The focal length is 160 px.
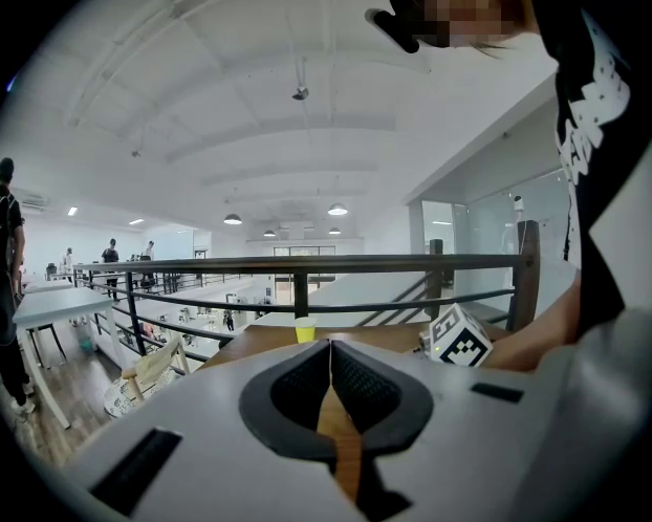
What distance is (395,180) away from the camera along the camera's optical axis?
2.998 metres

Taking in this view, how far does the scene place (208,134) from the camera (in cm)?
233.2

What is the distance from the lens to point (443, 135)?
1400 millimetres

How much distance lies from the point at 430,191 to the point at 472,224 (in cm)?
148.1

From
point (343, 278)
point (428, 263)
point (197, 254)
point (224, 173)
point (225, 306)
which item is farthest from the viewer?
point (197, 254)

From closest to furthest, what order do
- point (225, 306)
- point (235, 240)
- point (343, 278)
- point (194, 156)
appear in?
point (225, 306) → point (343, 278) → point (194, 156) → point (235, 240)

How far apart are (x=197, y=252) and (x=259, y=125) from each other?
14.576ft

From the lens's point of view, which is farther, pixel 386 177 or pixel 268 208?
pixel 268 208

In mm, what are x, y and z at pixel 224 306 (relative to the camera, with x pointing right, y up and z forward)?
(-539, -243, 744)

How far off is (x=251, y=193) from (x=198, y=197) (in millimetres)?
1593

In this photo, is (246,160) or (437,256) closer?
(437,256)

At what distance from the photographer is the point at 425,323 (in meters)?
0.604

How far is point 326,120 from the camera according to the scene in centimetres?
244.8

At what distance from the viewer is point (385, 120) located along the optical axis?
2.354 m

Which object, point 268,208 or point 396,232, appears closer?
point 396,232

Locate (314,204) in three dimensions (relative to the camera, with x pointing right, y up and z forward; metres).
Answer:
(-0.370, 1.882, 5.118)

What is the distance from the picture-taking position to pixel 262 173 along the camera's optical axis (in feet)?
12.971

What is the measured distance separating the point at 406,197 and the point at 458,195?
1.261 metres

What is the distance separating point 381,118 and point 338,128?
0.866 meters

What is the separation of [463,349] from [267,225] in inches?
261.20

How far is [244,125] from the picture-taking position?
2355mm

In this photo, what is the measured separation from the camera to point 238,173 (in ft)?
12.408

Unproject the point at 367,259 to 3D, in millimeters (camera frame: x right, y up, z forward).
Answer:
(176, 7, 659)
